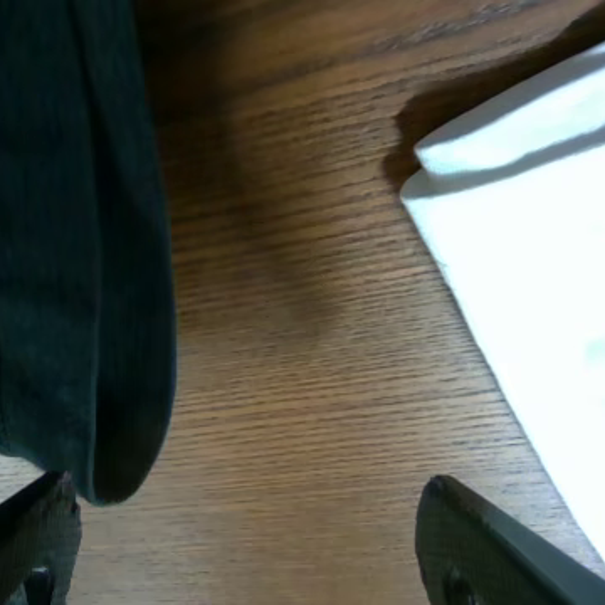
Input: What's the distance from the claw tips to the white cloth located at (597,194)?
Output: 76 millimeters
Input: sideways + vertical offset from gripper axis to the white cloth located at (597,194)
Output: right 55 millimeters, then up 51 millimeters
